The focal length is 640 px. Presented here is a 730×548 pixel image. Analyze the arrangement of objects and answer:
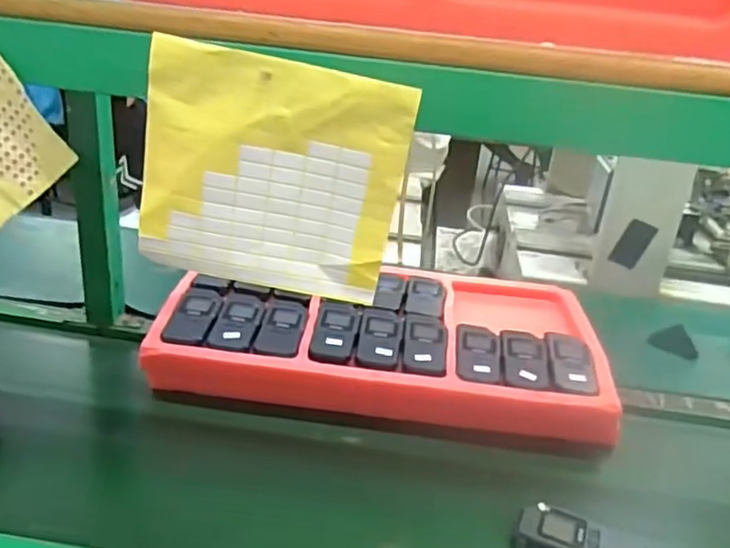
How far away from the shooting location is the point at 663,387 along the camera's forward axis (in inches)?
38.28

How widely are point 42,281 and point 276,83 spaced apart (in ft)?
3.487

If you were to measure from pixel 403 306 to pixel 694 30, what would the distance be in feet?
1.817

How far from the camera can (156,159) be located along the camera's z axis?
41.5cm

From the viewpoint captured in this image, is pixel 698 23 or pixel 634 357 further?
pixel 634 357

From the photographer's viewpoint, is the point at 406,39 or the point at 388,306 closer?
the point at 406,39

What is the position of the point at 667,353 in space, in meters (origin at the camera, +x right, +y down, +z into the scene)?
(0.453, 0.119, 0.969)

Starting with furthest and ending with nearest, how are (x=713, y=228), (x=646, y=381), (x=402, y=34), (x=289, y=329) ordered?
(x=713, y=228) → (x=646, y=381) → (x=289, y=329) → (x=402, y=34)

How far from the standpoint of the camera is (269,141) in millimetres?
406

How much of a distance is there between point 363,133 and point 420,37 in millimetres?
68

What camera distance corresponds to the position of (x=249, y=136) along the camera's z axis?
1.330 ft

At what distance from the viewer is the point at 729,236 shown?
119.6 cm

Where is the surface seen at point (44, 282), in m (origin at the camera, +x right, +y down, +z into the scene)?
(-0.638, 0.016, 1.271)

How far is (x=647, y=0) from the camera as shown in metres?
0.397

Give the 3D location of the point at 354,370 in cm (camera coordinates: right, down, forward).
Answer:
(-1.2, 11.6, 77.8)

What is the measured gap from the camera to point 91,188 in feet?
2.711

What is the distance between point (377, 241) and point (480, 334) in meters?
0.447

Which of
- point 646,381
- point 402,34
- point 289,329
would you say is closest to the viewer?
point 402,34

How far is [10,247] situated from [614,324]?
1085 mm

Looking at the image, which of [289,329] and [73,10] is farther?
[289,329]

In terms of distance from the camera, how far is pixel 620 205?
1.086 metres

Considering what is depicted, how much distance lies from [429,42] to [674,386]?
0.778 metres

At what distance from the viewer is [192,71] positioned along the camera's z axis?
0.389 meters
